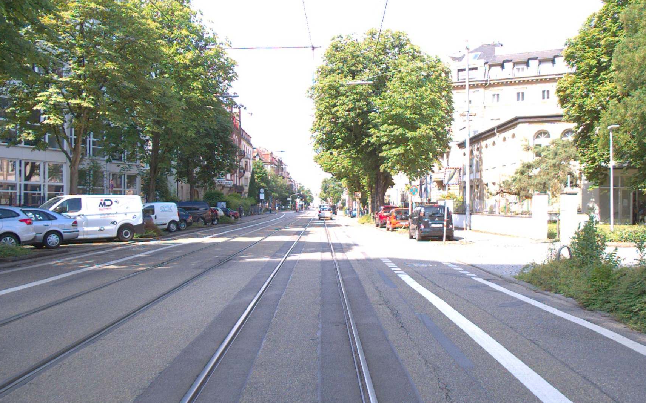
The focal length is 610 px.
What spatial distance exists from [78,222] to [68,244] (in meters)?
0.87

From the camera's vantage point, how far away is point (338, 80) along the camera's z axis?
161ft

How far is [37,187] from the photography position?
41067 mm

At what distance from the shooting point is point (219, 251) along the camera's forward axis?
19867 millimetres

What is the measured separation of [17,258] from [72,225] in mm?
6171

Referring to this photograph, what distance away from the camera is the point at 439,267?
52.6 feet

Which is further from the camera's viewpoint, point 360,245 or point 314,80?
point 314,80

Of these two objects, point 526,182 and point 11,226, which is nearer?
point 11,226

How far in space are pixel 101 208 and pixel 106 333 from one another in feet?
66.1

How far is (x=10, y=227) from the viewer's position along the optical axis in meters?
19.6

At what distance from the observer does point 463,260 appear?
61.6ft

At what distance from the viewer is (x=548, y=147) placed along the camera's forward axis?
41462 mm

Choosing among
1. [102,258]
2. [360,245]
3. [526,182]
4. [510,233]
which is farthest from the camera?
[526,182]

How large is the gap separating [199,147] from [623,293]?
40.2 meters

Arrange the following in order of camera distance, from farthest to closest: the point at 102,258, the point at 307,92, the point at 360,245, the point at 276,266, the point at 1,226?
the point at 307,92 → the point at 360,245 → the point at 1,226 → the point at 102,258 → the point at 276,266

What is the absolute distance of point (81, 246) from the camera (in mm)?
23118

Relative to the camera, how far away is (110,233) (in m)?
26.4

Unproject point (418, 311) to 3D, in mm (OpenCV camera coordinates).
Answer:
(1411, 1551, 8953)

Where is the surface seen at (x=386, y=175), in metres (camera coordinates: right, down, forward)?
(5.75, -2.24, 55.50)

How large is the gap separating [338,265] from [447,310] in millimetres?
6474

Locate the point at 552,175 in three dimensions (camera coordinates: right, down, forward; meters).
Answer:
(14.89, -1.58, 39.28)

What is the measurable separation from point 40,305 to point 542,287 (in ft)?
30.3
